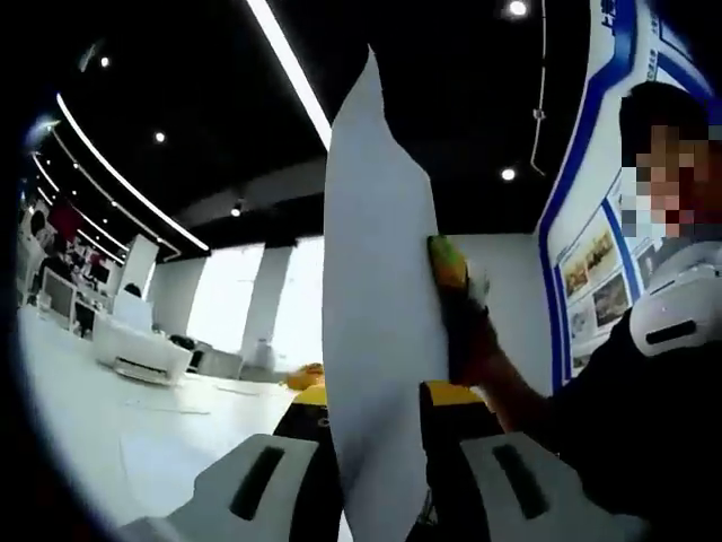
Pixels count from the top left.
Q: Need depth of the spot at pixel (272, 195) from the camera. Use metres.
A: 2.808 m.
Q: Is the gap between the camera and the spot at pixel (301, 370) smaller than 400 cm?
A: Yes.
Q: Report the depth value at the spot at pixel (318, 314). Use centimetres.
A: 281.9 cm.
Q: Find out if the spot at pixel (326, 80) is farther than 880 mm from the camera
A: Yes.
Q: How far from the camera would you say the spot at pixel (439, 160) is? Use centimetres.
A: 224.1 cm.
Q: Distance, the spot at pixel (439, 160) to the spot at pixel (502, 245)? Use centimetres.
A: 121.1 cm.
